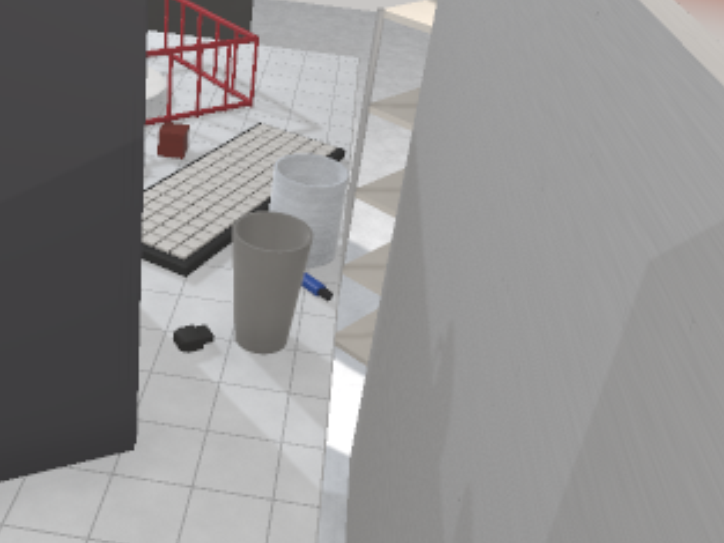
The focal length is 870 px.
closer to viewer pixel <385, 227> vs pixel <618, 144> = pixel <618, 144>
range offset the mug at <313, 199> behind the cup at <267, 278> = 139 millimetres
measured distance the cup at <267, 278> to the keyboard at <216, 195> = 277 millimetres
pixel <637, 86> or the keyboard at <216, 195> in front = pixel <637, 86>
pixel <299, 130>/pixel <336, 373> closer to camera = pixel <299, 130>
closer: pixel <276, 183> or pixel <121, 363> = pixel <121, 363>
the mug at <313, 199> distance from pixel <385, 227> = 2082 millimetres
